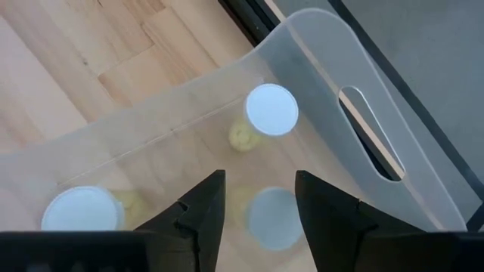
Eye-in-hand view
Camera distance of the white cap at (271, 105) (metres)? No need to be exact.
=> 0.12 m.
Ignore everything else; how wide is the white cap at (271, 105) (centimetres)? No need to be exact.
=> 3 cm.
